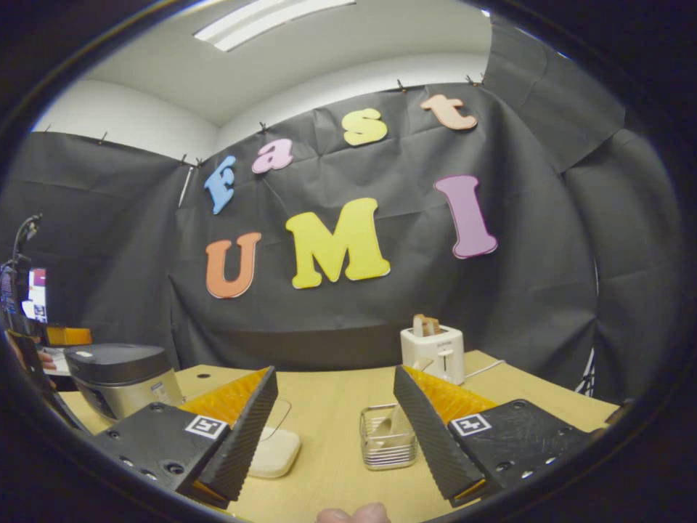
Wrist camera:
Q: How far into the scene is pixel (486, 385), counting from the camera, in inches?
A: Close to 17.3 in.
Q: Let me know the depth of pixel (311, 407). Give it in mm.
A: It's roughly 493 mm from the lens.
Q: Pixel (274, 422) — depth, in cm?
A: Estimated at 40.7 cm.
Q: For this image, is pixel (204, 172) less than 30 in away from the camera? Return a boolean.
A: false
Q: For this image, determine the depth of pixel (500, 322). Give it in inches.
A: Its depth is about 25.6 in.
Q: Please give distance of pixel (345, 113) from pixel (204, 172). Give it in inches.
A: My estimate is 37.7 in.
